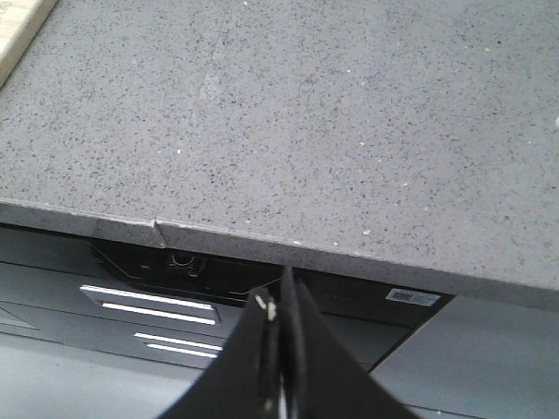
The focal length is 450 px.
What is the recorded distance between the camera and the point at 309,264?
12.41 inches

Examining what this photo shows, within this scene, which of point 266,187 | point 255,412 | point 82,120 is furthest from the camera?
point 82,120

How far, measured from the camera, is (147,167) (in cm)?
32.6

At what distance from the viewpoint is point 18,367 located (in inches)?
41.03

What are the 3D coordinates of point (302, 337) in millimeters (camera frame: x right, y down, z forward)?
(4, 24, 88)

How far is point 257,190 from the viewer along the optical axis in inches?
12.43

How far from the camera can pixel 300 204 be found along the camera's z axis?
1.017ft

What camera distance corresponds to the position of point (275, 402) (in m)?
0.087

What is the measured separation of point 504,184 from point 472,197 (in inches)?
1.03

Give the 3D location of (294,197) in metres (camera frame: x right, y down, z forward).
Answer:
(0.010, -0.008, 0.313)

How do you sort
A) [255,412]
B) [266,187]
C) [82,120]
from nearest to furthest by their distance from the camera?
1. [255,412]
2. [266,187]
3. [82,120]

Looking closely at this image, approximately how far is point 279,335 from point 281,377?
11 mm

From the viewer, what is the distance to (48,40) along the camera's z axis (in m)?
0.386

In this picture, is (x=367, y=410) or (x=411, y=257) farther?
(x=411, y=257)

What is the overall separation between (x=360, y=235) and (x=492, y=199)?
0.095m

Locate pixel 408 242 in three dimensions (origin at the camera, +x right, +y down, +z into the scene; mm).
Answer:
(84, 21, 297)

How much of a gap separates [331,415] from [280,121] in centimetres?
29.7

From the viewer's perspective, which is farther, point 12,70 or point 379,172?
point 12,70

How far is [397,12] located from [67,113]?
29.1cm

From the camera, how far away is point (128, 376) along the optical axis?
103.2cm

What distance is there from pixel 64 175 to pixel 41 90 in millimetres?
87

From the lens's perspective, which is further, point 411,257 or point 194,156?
point 194,156

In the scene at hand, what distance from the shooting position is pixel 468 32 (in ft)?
1.284
